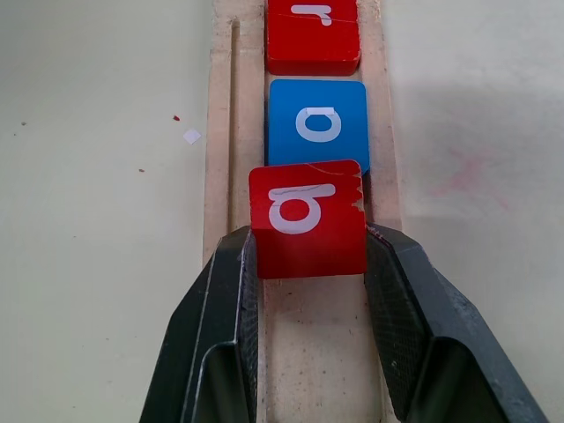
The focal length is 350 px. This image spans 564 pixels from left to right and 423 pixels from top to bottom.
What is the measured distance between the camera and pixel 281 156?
10.7 centimetres

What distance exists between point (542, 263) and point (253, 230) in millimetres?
89

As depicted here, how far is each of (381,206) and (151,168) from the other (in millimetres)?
74

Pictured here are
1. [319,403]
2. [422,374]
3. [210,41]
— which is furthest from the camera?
[210,41]

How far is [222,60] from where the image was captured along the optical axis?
11.8cm

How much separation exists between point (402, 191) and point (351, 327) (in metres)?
0.045

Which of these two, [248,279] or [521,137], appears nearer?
[248,279]

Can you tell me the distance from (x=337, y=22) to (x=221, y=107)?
0.049 m

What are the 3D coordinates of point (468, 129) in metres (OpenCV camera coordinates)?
(0.064, -0.027, 0.116)

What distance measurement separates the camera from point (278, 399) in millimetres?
94

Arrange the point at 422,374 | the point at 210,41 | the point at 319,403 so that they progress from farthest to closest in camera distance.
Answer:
1. the point at 210,41
2. the point at 319,403
3. the point at 422,374

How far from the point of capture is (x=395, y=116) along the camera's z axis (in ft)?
0.381

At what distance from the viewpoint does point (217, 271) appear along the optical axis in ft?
0.235

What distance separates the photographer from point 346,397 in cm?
9.4

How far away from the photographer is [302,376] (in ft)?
0.312

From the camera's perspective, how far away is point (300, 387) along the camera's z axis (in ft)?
0.311

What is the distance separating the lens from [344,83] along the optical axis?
0.112 metres

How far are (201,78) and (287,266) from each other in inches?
2.88

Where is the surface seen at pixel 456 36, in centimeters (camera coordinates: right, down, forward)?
(6.4, -6.3, 12.4)

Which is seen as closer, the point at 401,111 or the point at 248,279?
the point at 248,279

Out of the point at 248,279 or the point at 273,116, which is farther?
the point at 273,116

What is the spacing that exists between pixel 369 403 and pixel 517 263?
0.062 m

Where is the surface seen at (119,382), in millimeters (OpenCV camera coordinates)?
(-45, 49, 98)
